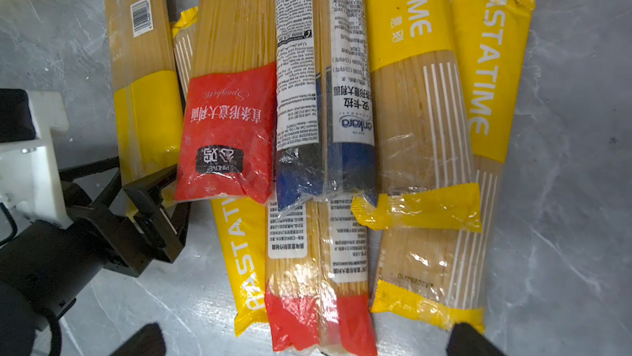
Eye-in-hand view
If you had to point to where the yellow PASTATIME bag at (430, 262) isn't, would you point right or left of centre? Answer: Left
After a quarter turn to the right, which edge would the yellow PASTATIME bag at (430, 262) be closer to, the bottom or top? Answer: Bottom
